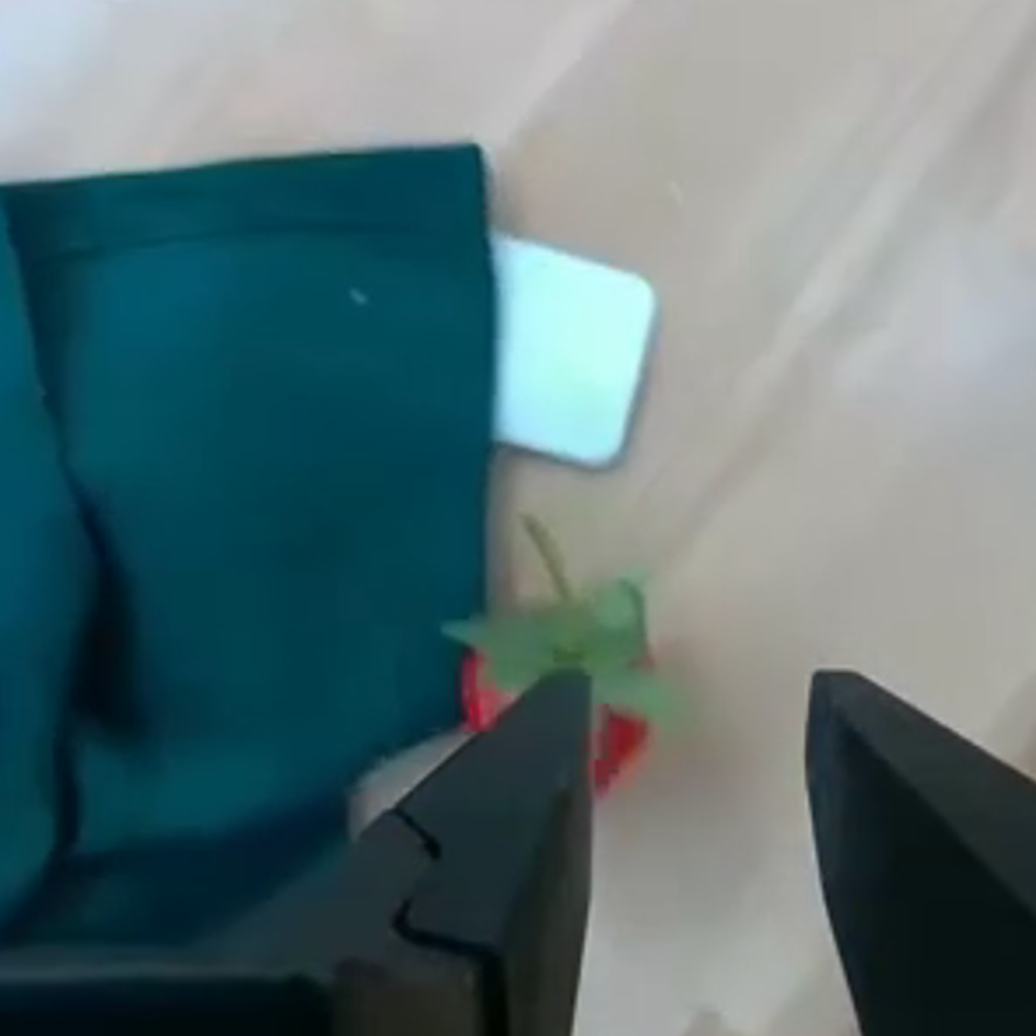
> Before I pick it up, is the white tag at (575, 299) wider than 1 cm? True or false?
true
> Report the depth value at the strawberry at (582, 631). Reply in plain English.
The distance between the lens and the strawberry at (582, 631) is 19.0 cm.
